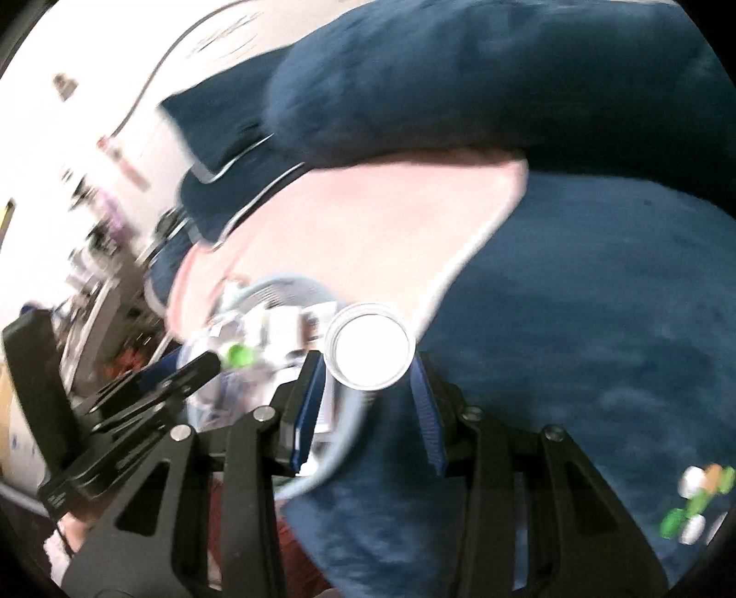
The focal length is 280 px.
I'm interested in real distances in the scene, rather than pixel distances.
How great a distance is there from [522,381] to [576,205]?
0.829ft

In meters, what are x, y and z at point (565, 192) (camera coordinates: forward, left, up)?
(0.305, -0.286, 0.144)

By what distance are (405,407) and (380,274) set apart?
17.0 cm

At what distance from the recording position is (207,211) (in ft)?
1.961

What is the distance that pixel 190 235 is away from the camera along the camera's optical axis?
0.676m

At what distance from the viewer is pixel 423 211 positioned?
0.391 m

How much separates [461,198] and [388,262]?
14.6cm

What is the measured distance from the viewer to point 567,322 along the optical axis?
0.227 meters

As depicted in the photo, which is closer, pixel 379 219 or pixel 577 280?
pixel 577 280

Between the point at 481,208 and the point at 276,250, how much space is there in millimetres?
348

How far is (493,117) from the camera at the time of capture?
290mm

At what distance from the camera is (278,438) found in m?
0.073

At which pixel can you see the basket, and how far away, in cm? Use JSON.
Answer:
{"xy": [280, 280], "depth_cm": 33.0}

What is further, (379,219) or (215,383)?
(379,219)

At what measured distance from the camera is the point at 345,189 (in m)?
0.510

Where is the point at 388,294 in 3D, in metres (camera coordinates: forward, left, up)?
(0.339, -0.031, 0.000)

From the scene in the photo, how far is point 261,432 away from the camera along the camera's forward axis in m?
0.071

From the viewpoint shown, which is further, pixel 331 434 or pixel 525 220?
pixel 525 220
